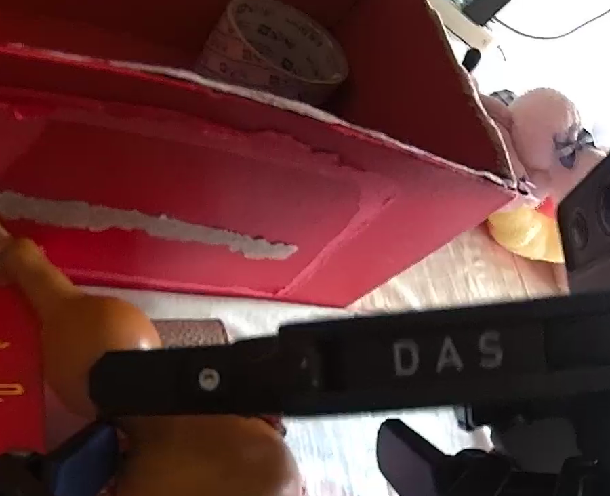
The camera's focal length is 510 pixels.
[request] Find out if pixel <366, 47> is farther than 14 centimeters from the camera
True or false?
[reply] true
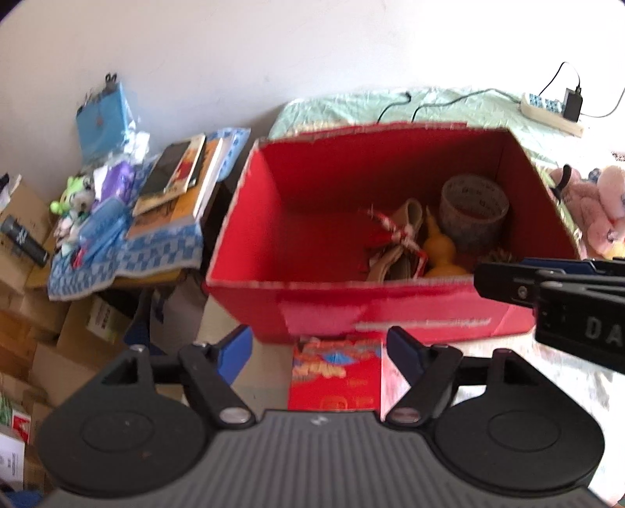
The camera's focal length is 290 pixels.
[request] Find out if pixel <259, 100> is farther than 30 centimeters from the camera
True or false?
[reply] true
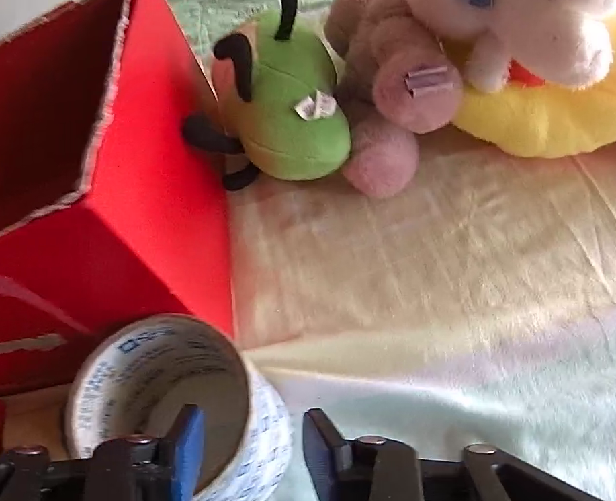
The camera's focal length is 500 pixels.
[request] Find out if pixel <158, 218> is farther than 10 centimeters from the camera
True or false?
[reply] true
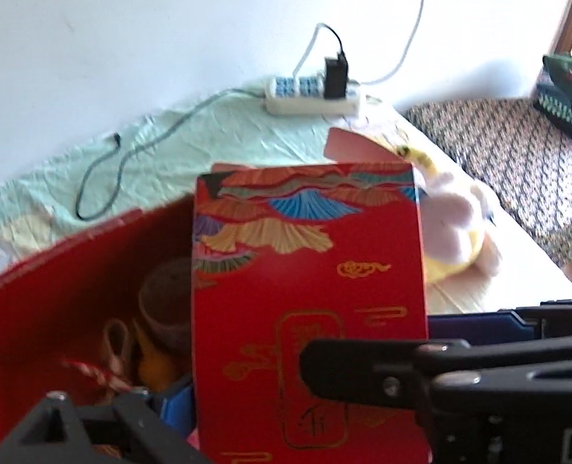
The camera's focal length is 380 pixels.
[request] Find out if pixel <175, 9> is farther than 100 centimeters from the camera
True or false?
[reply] false
